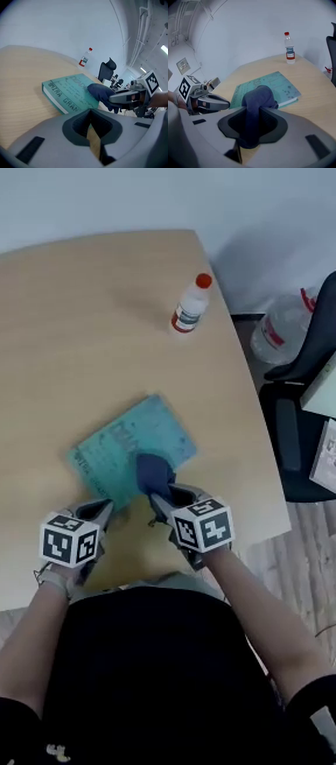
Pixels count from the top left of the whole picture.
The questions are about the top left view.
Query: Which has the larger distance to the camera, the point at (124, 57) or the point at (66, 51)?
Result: the point at (124, 57)
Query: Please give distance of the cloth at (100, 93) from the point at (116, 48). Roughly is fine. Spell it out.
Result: one thousand eight hundred eighty-four millimetres
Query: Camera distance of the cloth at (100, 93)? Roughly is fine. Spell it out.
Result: one hundred sixty-one millimetres
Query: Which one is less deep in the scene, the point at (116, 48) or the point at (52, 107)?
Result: the point at (52, 107)
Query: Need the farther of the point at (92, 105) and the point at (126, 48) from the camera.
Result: the point at (126, 48)
